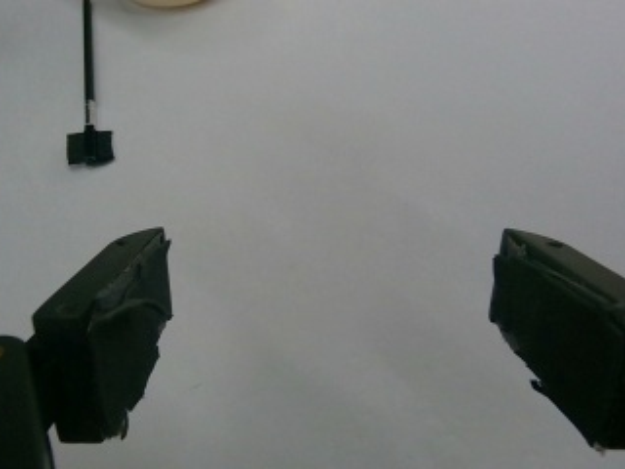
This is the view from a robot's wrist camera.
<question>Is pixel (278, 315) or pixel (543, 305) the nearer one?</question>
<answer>pixel (543, 305)</answer>
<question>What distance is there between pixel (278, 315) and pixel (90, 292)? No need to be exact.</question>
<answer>5 inches</answer>
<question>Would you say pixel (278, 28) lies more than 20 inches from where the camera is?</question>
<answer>no</answer>
